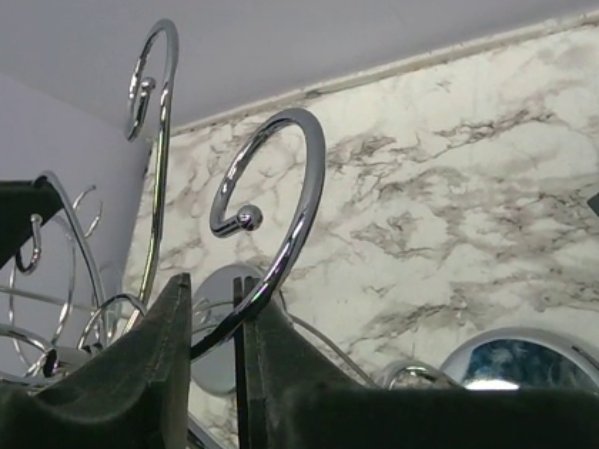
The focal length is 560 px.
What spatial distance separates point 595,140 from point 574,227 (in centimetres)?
6.8

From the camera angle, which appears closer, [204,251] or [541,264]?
[541,264]

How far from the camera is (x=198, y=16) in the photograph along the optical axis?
0.57 m

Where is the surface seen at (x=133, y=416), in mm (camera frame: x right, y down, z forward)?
(-19, 22, 62)

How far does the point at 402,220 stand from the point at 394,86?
0.15m

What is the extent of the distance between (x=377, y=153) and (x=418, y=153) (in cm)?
4.7

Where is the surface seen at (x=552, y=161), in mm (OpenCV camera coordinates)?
(195, -49, 449)

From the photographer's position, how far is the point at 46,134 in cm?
78.2

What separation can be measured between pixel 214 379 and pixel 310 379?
54.2cm

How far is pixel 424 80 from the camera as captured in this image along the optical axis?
1.811 feet

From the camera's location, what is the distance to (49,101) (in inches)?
31.02

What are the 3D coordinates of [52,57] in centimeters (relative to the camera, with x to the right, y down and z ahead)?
(-31.9, -21.5, 69.0)

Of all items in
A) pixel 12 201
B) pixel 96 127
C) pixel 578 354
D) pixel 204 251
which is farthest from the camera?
pixel 96 127

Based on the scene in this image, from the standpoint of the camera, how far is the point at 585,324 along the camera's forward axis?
1.317ft

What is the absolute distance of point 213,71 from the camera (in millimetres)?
671

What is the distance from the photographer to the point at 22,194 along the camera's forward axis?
261 mm

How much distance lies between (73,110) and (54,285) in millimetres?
264

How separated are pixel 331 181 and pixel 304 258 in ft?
0.28

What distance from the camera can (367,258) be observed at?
0.53m

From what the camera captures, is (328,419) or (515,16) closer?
(328,419)

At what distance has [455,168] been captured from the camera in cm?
50.2

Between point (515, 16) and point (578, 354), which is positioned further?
point (515, 16)

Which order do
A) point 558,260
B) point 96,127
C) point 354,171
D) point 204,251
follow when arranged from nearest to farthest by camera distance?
point 558,260 < point 354,171 < point 204,251 < point 96,127
